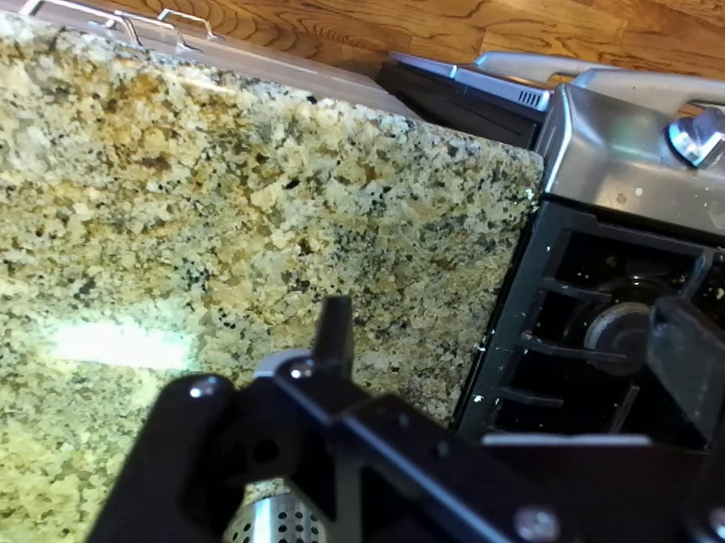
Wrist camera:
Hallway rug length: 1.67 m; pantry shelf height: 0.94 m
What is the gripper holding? Nothing that can be seen
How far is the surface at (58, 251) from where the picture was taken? roughly 0.438 m
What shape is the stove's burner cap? The burner cap is round.
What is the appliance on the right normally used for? Cooking food
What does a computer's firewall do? Filters network traffic
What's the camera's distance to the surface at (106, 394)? roughly 0.496 m
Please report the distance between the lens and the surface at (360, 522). roughly 0.100 m
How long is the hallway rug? The hallway rug is 1.67 m long.
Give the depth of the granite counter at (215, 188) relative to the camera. roughly 0.434 m
